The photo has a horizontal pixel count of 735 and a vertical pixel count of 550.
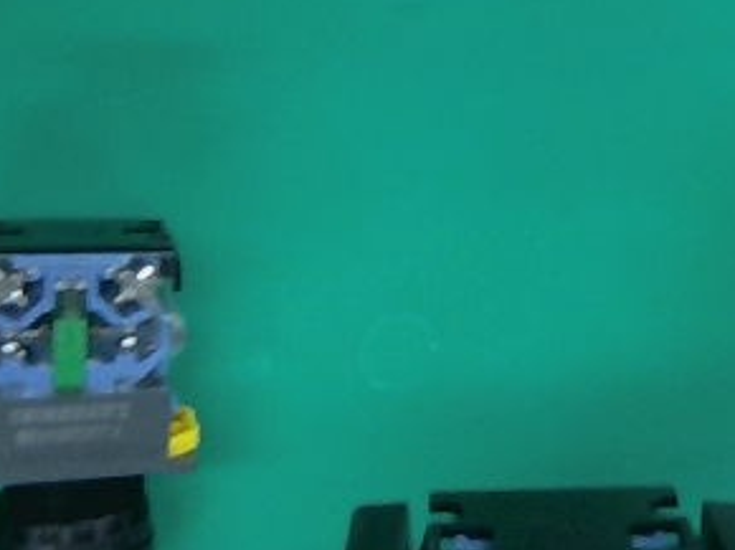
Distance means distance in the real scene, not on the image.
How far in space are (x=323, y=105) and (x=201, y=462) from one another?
0.07 m

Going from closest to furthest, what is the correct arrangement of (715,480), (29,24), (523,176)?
(29,24) < (523,176) < (715,480)

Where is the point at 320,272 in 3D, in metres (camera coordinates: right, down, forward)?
(-0.009, -0.001, 0.225)

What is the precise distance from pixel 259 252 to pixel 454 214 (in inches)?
1.50

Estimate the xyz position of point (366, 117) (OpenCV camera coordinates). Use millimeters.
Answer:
(0, -29, 219)

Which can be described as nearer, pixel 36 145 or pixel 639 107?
pixel 36 145

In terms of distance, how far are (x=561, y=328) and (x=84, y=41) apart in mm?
108

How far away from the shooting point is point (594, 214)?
0.23m

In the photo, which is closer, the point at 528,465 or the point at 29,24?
the point at 29,24

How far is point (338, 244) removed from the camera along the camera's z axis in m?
0.22

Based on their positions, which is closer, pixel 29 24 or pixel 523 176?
pixel 29 24

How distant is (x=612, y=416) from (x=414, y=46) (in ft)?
0.29

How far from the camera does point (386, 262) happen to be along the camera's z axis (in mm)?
228

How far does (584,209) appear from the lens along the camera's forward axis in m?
0.23

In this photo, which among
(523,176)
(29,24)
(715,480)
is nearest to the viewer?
(29,24)

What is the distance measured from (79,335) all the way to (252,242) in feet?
0.12

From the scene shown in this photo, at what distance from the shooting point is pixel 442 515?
0.16 meters

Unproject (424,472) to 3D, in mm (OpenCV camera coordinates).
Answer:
(12, 39, 241)

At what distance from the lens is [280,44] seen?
0.21 metres

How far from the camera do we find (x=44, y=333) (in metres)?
0.20

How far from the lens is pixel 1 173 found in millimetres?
207

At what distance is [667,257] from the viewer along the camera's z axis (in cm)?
24.1
